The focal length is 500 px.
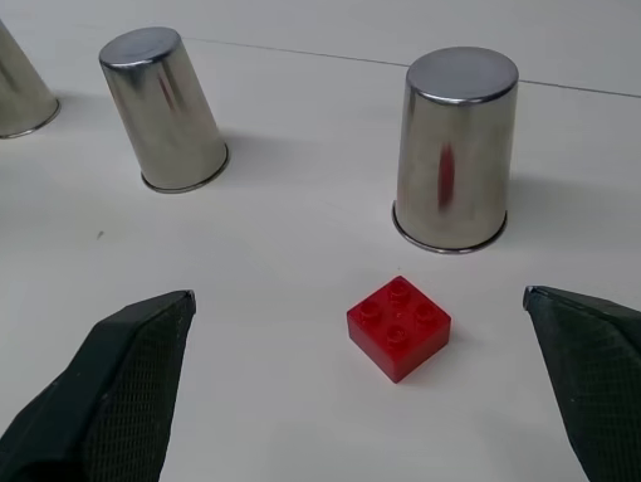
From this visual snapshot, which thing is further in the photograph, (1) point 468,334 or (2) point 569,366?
(1) point 468,334

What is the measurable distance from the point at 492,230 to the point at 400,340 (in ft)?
0.28

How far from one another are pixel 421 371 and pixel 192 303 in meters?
0.12

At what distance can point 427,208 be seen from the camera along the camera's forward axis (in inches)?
9.20

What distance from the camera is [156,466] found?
7.7 centimetres

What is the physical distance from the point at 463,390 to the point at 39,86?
0.38 m

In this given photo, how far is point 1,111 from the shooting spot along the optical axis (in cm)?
36.5

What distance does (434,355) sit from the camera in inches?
8.06

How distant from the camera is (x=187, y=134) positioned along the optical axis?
0.28 meters

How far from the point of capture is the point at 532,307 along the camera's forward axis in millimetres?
102

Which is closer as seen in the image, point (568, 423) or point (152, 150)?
point (568, 423)

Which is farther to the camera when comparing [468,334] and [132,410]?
[468,334]

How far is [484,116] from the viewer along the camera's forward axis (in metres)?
0.20

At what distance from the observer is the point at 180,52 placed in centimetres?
26.4

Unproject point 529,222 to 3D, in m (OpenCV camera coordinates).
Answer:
(0.104, -0.009, 0.247)

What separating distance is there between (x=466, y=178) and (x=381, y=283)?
0.06m

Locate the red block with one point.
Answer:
[399, 326]

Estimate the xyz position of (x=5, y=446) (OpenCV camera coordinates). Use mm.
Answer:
(-38, 24, 57)
